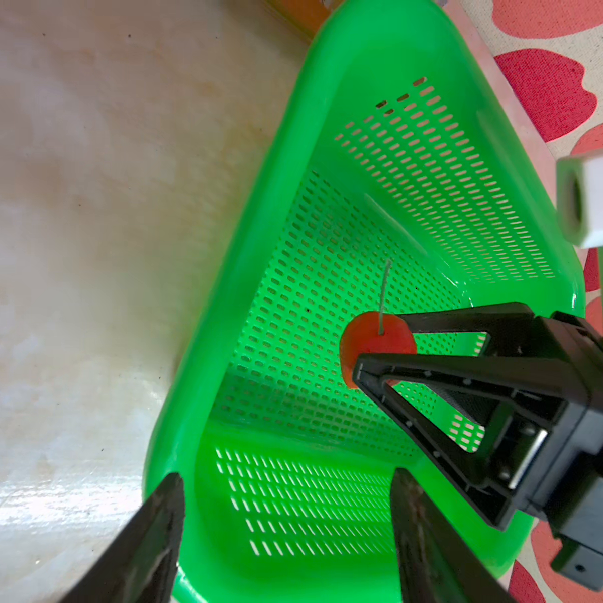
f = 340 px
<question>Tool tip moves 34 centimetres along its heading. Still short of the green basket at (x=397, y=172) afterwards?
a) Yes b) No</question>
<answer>b</answer>
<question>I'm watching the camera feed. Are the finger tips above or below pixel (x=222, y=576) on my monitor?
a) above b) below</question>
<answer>a</answer>
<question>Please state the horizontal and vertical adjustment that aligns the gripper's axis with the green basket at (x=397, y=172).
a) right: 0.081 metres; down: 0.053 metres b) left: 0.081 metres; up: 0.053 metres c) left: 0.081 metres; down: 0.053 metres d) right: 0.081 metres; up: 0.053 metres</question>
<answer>d</answer>
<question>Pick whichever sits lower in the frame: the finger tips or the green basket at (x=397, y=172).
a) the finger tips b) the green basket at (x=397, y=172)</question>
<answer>a</answer>
